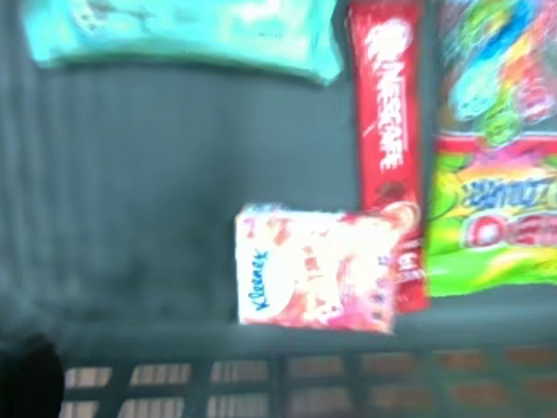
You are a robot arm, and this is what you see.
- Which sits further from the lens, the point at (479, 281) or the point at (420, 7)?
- the point at (479, 281)
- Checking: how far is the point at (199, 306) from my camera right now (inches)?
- 10.5 inches
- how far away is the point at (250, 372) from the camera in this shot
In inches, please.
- 9.9 inches
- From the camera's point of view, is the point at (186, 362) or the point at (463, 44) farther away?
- the point at (186, 362)
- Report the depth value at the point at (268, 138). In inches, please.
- 9.7 inches
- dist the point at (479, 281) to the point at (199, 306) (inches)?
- 5.6 inches
